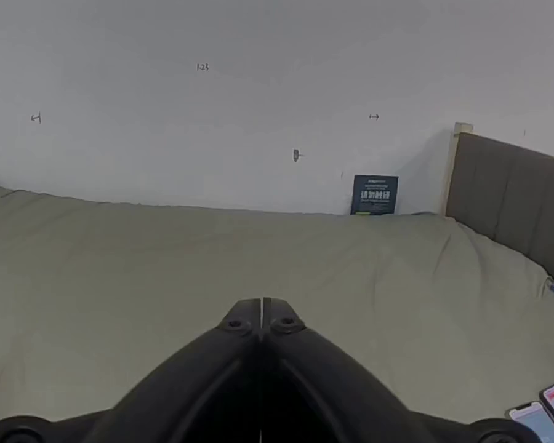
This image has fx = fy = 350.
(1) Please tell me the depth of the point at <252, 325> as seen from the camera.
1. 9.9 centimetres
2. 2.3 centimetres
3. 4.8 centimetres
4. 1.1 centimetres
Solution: 1
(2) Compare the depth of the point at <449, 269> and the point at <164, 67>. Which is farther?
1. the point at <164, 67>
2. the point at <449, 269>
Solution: 1
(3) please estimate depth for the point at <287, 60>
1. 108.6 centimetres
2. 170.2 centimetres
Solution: 1
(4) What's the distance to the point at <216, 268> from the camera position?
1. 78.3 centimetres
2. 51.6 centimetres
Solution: 1
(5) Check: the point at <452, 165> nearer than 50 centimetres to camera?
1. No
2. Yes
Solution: 1
